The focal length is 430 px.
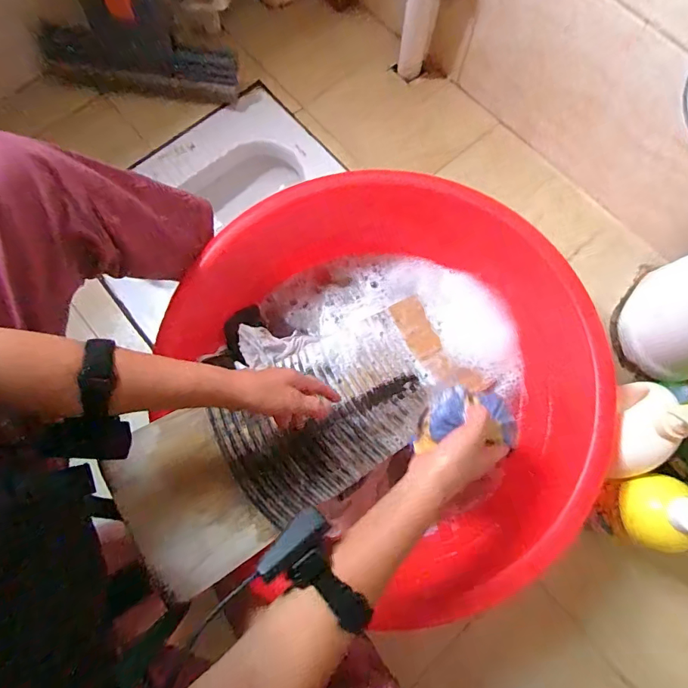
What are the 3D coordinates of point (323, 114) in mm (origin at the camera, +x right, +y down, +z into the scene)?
(-45, -517, 966)

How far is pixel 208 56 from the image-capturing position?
0.84 metres

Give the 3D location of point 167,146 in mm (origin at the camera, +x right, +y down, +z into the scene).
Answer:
(-351, -393, 851)

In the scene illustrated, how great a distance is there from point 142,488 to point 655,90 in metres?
0.87

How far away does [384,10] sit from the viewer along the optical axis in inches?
34.40

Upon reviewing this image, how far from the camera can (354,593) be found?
34.7 centimetres

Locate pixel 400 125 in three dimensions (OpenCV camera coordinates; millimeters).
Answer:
(119, -461, 905)

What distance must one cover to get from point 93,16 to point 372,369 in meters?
0.84

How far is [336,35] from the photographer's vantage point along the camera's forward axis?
92.8cm

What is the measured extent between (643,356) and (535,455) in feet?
0.82

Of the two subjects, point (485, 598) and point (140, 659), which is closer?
point (140, 659)

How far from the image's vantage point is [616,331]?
2.419 feet

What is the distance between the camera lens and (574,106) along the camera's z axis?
0.73m

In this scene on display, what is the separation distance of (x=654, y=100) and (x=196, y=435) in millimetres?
795

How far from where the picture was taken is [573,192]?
0.81m

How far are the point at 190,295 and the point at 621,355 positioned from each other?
0.70 m

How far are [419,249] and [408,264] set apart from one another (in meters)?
0.03

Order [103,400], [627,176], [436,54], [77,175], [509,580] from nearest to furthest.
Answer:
1. [103,400]
2. [77,175]
3. [509,580]
4. [627,176]
5. [436,54]

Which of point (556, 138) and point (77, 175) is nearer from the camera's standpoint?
point (77, 175)

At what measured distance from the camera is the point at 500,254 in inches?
24.89

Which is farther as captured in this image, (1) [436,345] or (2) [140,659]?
(1) [436,345]

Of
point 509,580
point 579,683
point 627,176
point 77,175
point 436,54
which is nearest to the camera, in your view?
point 77,175

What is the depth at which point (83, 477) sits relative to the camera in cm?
45.2
